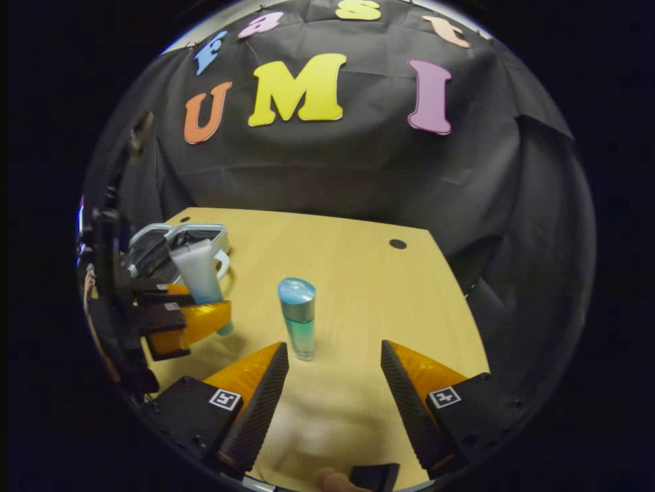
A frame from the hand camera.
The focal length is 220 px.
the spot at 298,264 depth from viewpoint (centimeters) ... 51.1
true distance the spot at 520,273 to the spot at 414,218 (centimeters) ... 52.4
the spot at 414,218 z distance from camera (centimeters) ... 72.3
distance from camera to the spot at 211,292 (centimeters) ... 21.1
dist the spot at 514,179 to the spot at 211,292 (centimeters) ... 97.0
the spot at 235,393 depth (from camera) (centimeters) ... 7.3
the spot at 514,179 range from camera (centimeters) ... 54.8
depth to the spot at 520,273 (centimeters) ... 58.7
